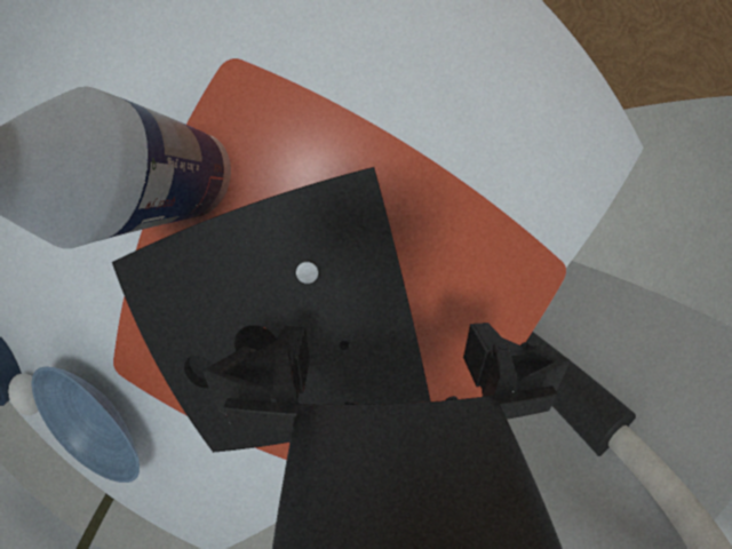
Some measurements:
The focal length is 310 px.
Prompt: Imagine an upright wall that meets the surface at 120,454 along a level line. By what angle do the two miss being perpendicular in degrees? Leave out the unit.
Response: 40

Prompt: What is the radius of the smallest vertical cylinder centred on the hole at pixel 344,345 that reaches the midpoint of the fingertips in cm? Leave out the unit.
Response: 2.8

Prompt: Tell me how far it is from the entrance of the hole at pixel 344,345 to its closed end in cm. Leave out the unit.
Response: 0.6

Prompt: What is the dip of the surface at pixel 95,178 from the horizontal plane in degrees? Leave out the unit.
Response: 62

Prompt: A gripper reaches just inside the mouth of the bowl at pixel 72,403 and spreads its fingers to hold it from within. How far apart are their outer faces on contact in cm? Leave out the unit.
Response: 15.7

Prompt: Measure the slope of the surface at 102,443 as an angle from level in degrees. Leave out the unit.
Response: 38

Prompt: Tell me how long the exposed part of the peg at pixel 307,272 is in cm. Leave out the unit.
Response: 0.7

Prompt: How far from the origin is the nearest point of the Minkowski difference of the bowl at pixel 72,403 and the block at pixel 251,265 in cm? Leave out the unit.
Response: 10.4

